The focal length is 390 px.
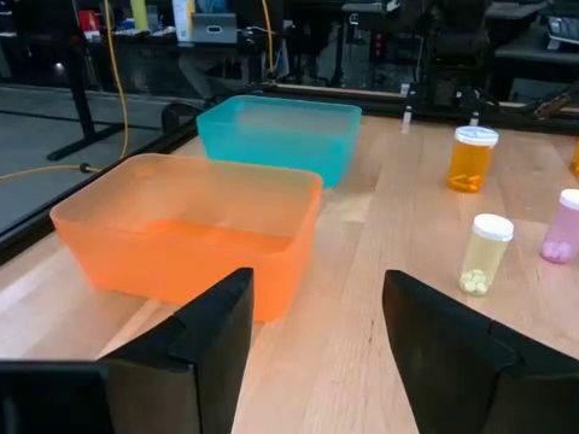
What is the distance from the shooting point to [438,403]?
7.5 centimetres

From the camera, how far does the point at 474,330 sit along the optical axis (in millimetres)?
69

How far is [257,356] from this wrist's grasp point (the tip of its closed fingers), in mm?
163

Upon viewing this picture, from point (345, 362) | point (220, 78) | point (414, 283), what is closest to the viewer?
point (414, 283)

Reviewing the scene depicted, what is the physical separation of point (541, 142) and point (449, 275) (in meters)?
0.40

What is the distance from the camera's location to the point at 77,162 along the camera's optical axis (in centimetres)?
275.8

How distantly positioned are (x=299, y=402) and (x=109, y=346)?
0.13m

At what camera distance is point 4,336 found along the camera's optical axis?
0.26 meters

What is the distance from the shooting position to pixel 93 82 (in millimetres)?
3793

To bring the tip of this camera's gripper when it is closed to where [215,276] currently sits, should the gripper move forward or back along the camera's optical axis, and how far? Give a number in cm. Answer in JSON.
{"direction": "forward", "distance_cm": 14.4}

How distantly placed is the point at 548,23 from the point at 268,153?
99.9 centimetres

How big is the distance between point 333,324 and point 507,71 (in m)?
0.95

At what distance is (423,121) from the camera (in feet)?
2.23

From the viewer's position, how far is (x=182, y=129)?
0.59m

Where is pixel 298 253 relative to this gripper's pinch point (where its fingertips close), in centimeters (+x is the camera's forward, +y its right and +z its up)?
(15.9, -0.3, -0.5)

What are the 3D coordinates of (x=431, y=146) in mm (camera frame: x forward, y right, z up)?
(578, 209, 104)

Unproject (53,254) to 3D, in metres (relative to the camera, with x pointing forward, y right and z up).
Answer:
(0.341, -0.209, -0.034)

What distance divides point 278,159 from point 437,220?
18.6 centimetres

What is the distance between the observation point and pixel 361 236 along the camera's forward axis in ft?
1.23

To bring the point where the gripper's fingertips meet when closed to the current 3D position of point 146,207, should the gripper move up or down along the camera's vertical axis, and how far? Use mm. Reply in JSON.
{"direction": "up", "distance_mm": 29}

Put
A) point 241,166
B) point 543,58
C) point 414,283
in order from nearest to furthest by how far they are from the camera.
point 414,283
point 241,166
point 543,58

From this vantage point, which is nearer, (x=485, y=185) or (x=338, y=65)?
(x=485, y=185)

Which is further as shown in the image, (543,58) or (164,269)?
(543,58)

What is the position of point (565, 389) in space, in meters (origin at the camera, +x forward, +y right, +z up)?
(0.045, 0.032, -0.020)

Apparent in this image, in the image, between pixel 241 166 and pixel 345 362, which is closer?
pixel 345 362

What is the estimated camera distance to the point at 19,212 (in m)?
2.15

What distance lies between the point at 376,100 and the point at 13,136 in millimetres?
3495
